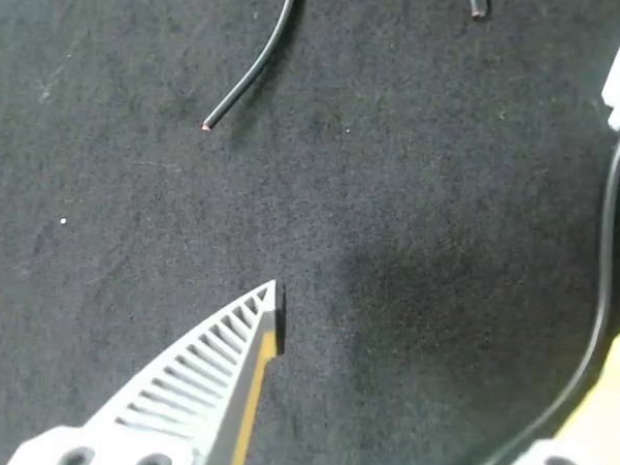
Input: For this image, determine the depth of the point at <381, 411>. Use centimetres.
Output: Estimated at 14.3 cm.
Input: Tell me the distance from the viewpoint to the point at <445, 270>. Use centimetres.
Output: It's 14.0 cm away.
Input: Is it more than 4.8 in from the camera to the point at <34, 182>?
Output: Yes
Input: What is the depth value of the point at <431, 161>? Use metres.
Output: Maybe 0.142 m.
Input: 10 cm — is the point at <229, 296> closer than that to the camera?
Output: No
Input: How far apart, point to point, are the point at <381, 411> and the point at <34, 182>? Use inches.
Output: The distance is about 6.0 in.
